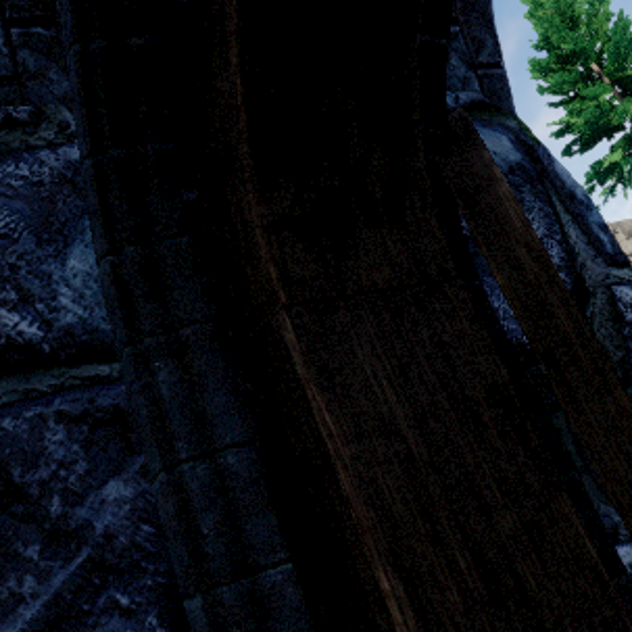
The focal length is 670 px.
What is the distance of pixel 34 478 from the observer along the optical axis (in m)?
1.24

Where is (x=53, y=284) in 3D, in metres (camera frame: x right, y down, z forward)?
(-0.60, -0.07, 1.46)

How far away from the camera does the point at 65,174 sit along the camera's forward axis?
1.61 metres

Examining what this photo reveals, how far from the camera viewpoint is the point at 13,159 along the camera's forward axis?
1.58 meters

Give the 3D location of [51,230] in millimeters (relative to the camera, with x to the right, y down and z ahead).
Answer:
(-634, -201, 1523)

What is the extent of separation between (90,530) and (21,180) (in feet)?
2.82

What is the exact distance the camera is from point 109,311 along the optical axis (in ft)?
3.68

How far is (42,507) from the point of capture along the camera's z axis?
122 centimetres

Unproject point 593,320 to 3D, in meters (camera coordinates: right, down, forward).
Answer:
(0.79, 0.02, 2.07)

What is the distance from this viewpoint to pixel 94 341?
1.43 meters

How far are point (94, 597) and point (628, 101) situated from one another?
2862 centimetres

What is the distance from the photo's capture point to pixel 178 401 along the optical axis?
1.03 metres

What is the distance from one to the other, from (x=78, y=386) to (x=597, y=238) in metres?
1.70

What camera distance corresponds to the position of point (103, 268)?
43.9 inches

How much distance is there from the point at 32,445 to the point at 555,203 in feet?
5.80

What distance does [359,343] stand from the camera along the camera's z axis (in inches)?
41.4
